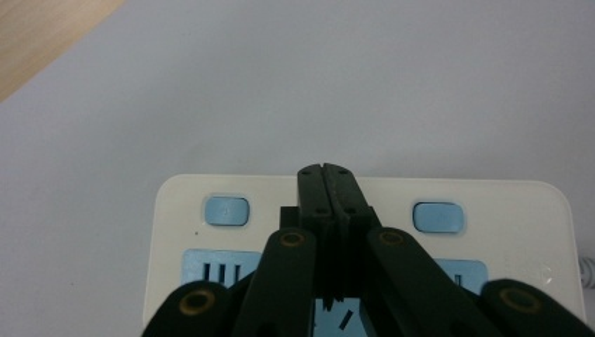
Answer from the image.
How far away does the surface at <176, 230> sit from the point where this was shot? [inches] Tell me briefly. -> It's about 5.0 inches away.
So is the surface at <112, 273> further from the camera than 10 inches, would you say? Return a boolean. -> false
What's the straight distance from the surface at <107, 254> over to the surface at <416, 145>? [inches] Tell me briefly. -> The distance is about 6.7 inches.
Estimate the camera's range to the surface at <107, 254>. [inches] Tell me briefly. -> 6.2 inches.
camera to the surface at <466, 261> distance pls
[inches] Tell me briefly. -> Maybe 4.7 inches.
How far away from the viewer does the surface at <178, 219> sit? [inches] Tell me briefly. -> The depth is 5.0 inches.
Estimate depth: the surface at <416, 145>. [inches] Tell me briefly. -> Close to 6.2 inches.
